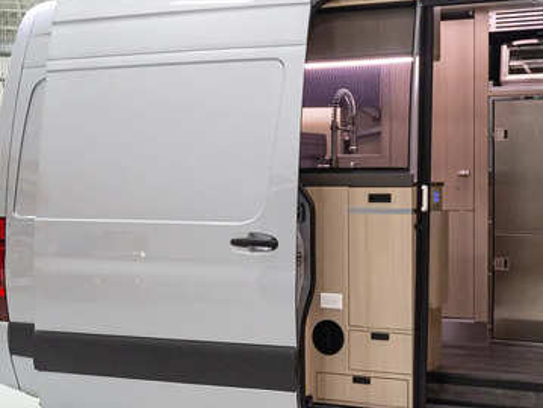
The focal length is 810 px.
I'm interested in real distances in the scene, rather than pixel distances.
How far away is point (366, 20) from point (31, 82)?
157cm

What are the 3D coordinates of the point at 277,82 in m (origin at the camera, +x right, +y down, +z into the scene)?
(0.03, -0.48, 3.22)

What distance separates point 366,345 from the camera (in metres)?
3.34

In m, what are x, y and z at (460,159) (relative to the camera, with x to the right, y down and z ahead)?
(1.23, -0.29, 5.19)

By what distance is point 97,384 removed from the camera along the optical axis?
3.56m

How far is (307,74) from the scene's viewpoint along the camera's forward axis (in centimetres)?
353

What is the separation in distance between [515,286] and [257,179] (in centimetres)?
214

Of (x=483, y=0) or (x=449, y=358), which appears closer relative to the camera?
(x=483, y=0)

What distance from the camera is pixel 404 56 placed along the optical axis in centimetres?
331

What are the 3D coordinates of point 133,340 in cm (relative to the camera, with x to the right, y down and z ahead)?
(-56, 57, 344)

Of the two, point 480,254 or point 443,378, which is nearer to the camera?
point 443,378

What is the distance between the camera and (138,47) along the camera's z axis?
139 inches

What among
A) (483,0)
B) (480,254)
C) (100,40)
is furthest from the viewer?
(480,254)

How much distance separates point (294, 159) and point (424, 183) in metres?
0.54

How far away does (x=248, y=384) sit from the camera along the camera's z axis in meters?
3.22

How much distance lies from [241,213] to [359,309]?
0.64m

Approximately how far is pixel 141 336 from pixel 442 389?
1.29 metres

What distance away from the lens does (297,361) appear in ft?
10.3

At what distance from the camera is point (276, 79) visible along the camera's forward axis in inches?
127

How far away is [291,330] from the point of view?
3119 mm

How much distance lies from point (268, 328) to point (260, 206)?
0.48 m

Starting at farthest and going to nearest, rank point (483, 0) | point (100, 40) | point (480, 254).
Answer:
point (480, 254)
point (100, 40)
point (483, 0)

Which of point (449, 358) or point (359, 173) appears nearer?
point (359, 173)
